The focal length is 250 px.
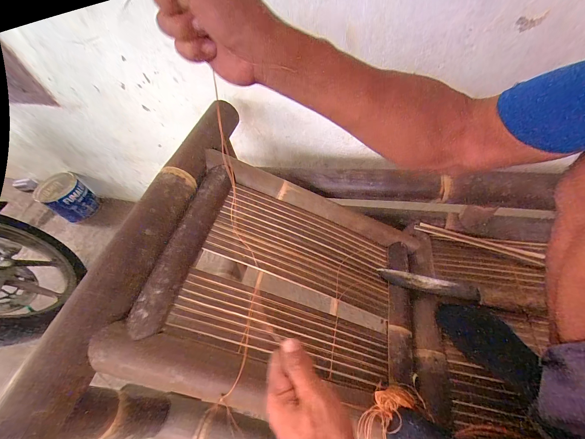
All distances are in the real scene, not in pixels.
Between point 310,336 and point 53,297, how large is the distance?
982mm

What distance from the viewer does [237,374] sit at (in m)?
0.350

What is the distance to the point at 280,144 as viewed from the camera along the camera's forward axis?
29.02 inches

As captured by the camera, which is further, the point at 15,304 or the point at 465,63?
the point at 15,304

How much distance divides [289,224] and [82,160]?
1.004m

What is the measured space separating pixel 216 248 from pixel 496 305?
0.548m

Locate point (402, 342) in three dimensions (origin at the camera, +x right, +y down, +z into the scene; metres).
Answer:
(0.203, 0.226, 0.465)

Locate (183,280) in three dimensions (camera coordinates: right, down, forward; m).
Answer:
(-0.166, 0.093, 0.386)

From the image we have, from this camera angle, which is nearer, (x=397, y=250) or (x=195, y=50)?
(x=195, y=50)

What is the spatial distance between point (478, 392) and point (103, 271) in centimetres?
62.8

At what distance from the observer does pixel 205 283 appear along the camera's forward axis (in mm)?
401

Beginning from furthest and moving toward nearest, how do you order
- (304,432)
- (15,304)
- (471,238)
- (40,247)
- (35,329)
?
(40,247) > (15,304) > (35,329) > (471,238) > (304,432)

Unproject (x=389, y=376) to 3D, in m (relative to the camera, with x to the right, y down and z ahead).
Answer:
(0.165, 0.269, 0.432)

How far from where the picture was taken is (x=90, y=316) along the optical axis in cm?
31.7

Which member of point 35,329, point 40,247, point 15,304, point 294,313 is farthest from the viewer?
point 40,247

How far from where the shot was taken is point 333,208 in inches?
21.92

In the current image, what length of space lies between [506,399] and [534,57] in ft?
1.969

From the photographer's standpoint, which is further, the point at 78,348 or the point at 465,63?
the point at 465,63

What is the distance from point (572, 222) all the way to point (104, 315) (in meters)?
0.536

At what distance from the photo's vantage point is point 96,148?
3.048 feet

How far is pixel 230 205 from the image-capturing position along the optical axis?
18.91 inches

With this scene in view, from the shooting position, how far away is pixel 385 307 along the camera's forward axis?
497mm

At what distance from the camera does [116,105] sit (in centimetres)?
74.2
